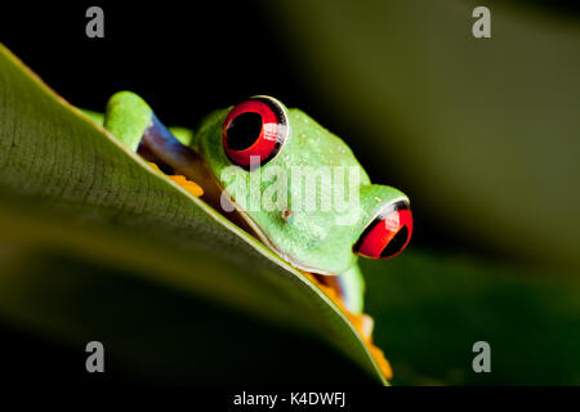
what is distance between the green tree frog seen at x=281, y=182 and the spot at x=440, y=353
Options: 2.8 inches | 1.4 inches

1.4 inches

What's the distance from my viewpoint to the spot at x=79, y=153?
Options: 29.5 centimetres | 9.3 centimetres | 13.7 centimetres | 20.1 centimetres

9.3 centimetres

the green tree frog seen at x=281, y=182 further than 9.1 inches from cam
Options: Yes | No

No

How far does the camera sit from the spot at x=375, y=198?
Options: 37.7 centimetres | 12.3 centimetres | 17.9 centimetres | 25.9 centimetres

12.3 centimetres

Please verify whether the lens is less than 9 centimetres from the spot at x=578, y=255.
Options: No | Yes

No

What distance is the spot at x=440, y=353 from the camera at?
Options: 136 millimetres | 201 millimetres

136 millimetres

